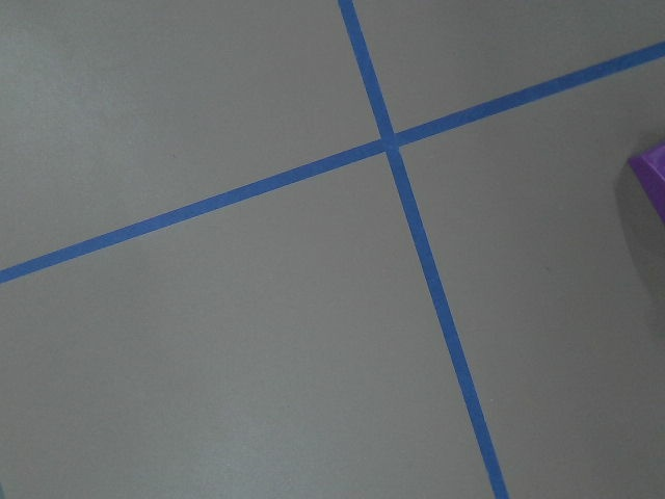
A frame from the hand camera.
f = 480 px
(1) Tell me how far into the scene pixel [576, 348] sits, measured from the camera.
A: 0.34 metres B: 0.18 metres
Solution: A
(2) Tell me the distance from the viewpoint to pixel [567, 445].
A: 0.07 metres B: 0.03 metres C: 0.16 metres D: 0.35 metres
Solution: D
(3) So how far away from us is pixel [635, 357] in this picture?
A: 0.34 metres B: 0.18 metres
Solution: A
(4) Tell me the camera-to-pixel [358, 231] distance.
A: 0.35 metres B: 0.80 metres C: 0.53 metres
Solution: A
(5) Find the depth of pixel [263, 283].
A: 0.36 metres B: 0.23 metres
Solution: A
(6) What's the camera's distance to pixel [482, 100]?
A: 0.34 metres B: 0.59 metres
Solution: A
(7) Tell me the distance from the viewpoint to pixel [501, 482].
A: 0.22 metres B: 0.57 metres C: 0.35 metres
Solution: C
